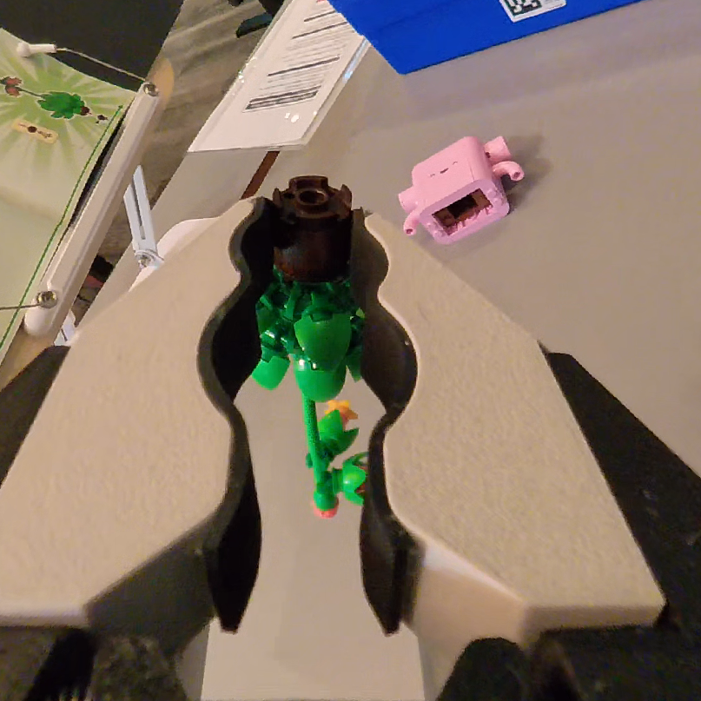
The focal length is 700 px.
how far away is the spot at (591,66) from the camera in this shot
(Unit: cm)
43.8 centimeters.

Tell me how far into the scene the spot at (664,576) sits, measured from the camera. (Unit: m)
I'd say 0.071 meters.

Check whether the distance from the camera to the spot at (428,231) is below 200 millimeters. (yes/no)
no

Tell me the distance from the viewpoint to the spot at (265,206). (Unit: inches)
I'd say 5.1 inches.

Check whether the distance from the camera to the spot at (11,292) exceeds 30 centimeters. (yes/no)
yes

